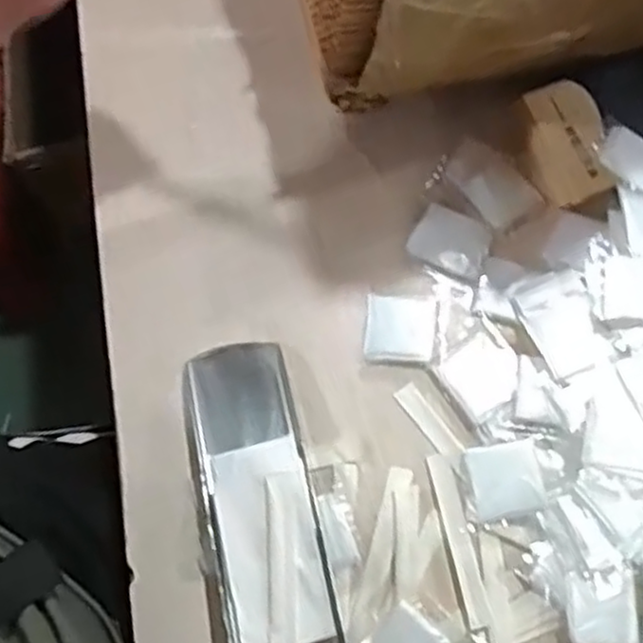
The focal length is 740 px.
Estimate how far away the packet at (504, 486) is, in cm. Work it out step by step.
Endpoints: (497, 444), (513, 517)
Actual size ≈ 4.0 cm
Size in pixels = √((513 - 497)² + (517 - 444)²) = 75 px
Depth = focal length · actual size / size in pixels = 740 · 4.0 / 75 = 39.5 cm
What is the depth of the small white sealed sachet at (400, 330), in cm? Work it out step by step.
Endpoints: (363, 330), (436, 330)
Actual size ≈ 4.2 cm
Size in pixels = 436 - 363 = 73 px
Depth = focal length · actual size / size in pixels = 740 · 4.2 / 73 = 42.6 cm
